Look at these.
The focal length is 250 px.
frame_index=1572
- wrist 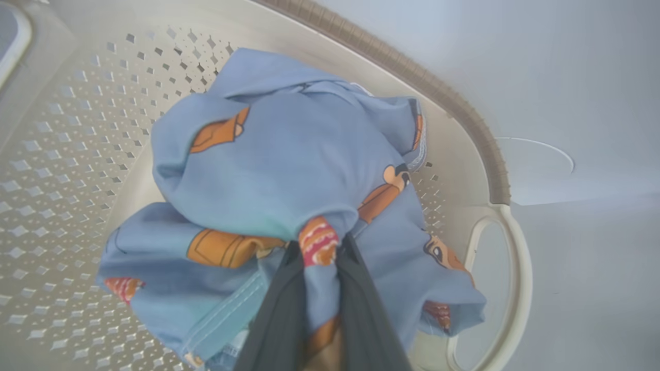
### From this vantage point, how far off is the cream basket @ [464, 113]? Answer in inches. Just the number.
5.6

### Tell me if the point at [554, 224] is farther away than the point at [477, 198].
Yes.

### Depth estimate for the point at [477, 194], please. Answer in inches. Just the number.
5.8

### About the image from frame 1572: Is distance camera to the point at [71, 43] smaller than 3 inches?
No.

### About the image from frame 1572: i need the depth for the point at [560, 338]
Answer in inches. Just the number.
12.4

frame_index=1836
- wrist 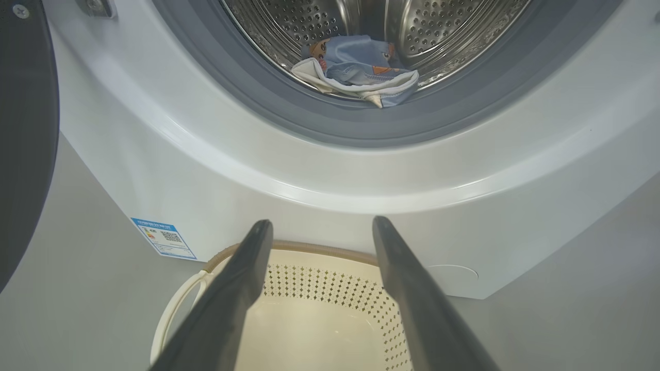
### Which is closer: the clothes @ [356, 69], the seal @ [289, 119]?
seal

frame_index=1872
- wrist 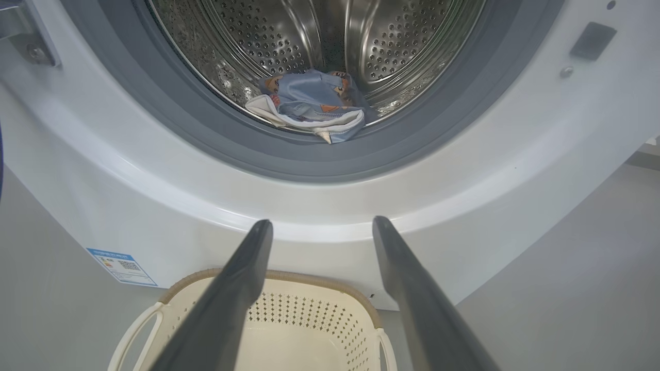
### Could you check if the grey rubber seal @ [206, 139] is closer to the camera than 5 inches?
No.

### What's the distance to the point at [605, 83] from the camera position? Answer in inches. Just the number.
6.2

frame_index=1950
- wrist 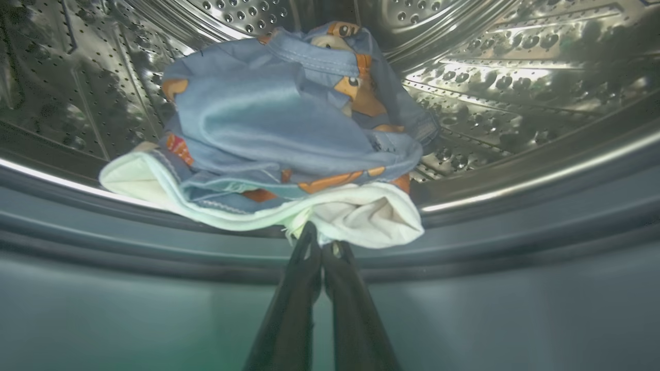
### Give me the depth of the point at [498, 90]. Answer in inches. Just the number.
10.0

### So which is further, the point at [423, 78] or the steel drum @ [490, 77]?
point at [423, 78]

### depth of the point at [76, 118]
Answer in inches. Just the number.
8.1

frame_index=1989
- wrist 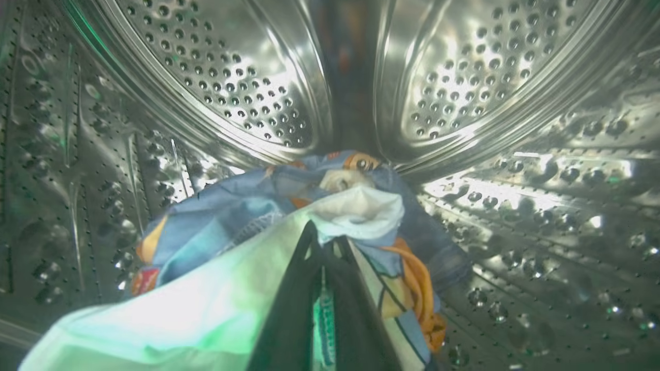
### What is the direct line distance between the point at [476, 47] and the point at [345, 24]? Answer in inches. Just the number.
5.4

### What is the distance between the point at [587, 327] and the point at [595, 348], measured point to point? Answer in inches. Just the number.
0.5

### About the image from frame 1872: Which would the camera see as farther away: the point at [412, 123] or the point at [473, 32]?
point at [412, 123]

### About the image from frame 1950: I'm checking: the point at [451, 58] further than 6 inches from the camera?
Yes.

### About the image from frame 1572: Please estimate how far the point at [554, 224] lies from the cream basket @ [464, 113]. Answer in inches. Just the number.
12.7

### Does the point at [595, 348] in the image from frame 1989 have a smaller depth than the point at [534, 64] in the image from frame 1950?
Yes.

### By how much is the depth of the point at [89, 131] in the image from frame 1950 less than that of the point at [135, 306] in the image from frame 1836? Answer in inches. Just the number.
7.6

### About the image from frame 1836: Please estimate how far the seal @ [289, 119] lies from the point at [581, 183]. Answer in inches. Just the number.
10.2

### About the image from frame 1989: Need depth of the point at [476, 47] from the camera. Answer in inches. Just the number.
10.1

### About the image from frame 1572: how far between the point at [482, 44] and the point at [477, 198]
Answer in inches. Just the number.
3.3

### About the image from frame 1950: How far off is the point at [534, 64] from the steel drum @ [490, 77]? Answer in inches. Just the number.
1.6

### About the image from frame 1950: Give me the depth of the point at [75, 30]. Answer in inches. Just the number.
8.6

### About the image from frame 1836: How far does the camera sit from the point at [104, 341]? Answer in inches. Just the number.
14.3

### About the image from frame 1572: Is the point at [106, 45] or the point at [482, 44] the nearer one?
point at [482, 44]

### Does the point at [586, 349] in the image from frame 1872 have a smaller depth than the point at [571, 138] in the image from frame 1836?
No.

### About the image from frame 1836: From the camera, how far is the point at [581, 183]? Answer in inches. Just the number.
8.2

